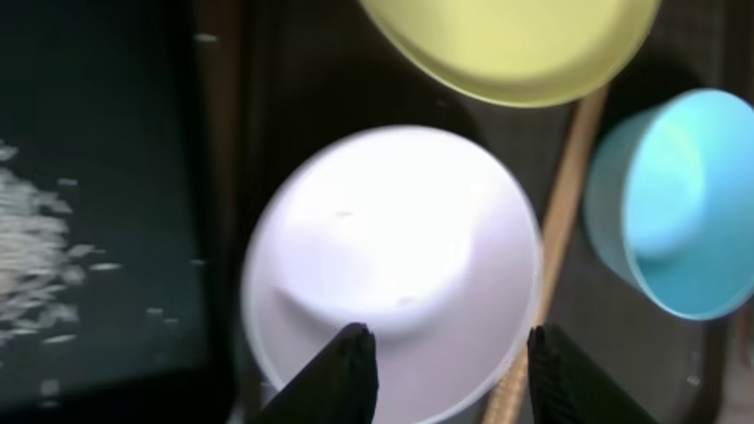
The fingertips lie closer to one of the white bowl at x=397, y=238 and the light blue bowl at x=684, y=198: the white bowl.
To point right at the black tray at x=67, y=59, the image-frame shift for the gripper is up.
To line the gripper up with the black tray at x=67, y=59, it needs to move 14.1 centimetres to the left.
The axial distance from the jaws to the black tray at x=67, y=59 is 11.7 centimetres.
